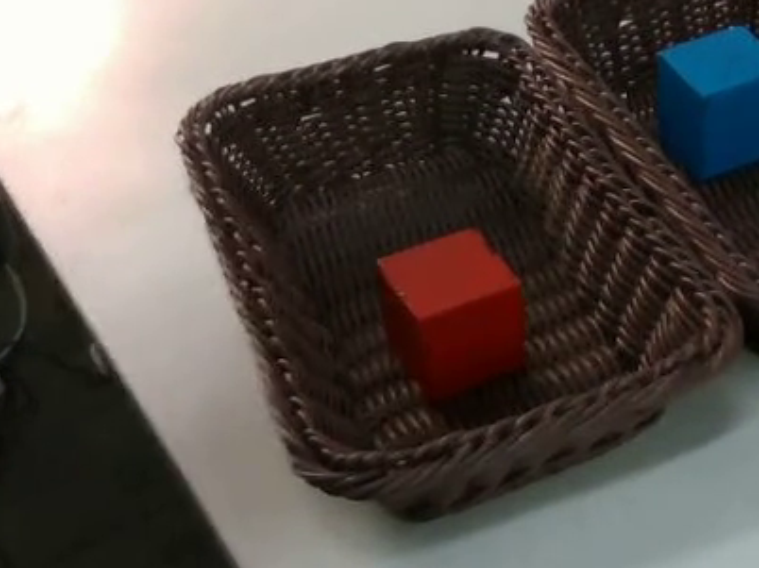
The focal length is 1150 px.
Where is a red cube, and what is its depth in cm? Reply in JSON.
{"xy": [450, 291], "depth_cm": 49.6}
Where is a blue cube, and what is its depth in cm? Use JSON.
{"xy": [722, 83], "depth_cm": 57.5}
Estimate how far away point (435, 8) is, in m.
0.764
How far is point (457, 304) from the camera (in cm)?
48.9
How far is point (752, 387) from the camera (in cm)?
52.8
